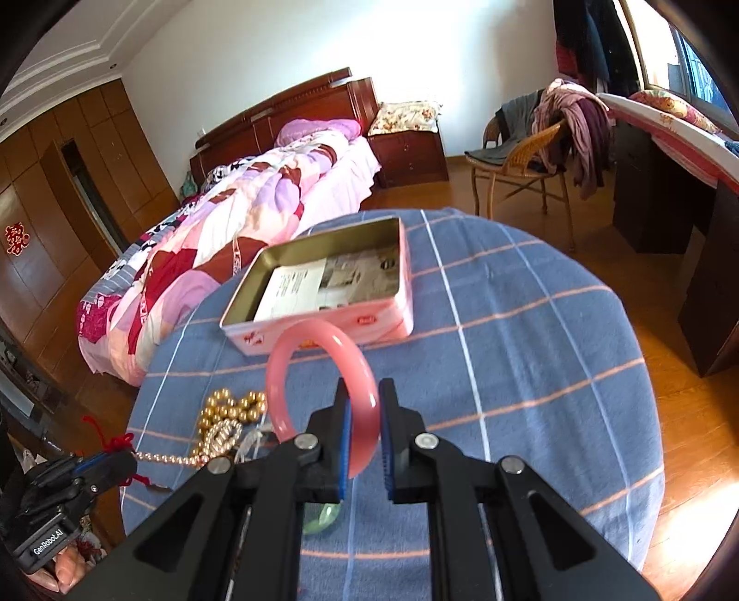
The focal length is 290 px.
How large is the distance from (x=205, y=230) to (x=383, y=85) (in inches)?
76.08

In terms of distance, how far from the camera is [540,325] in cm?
20.5

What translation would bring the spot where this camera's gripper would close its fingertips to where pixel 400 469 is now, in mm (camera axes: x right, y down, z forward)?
(10, 5, -60)

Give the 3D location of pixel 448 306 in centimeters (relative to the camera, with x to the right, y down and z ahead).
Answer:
(8.3, -0.9, 26.0)

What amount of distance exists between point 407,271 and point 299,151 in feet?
4.85

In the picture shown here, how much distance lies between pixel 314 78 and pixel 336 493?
260.5cm

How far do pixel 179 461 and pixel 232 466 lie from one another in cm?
23.8

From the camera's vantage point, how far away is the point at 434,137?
1672 mm

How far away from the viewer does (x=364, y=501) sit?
161mm

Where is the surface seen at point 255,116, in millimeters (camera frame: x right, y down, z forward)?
(-949, -1800, 1965)

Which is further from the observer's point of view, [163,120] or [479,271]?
[163,120]

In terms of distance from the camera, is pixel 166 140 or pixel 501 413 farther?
pixel 166 140

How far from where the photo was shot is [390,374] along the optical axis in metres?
0.23

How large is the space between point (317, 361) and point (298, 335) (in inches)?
5.86

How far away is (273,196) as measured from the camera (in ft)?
2.91

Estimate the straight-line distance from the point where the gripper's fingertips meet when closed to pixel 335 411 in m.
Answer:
0.04

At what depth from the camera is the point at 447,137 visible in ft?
6.45

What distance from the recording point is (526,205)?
4.496 feet

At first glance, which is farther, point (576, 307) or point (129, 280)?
point (129, 280)

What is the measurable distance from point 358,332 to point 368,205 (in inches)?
74.28

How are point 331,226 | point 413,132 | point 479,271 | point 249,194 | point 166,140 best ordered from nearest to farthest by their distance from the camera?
point 479,271, point 331,226, point 249,194, point 413,132, point 166,140

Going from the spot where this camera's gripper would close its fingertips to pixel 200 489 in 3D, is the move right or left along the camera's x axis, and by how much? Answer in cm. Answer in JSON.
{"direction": "left", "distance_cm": 4.2}

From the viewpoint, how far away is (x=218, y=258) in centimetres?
67.8

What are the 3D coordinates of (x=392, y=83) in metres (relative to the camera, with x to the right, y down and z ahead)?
(0.255, -1.860, 1.702)

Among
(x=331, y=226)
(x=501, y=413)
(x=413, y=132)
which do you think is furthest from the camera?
(x=413, y=132)

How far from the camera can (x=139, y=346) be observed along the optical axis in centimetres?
65.6

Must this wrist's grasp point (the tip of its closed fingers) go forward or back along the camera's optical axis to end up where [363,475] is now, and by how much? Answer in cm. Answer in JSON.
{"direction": "forward", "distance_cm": 4.6}
